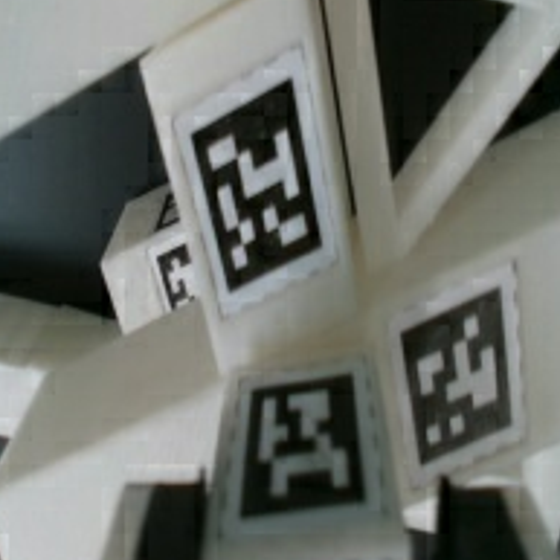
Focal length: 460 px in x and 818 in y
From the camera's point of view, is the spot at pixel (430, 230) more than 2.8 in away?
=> yes
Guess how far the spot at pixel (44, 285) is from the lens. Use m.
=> 0.207 m
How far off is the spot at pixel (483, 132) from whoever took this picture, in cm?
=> 9.5 cm
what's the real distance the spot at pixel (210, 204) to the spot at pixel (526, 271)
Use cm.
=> 6.5 cm
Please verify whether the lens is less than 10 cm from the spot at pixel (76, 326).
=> no
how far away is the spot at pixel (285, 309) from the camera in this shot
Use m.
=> 0.098 m
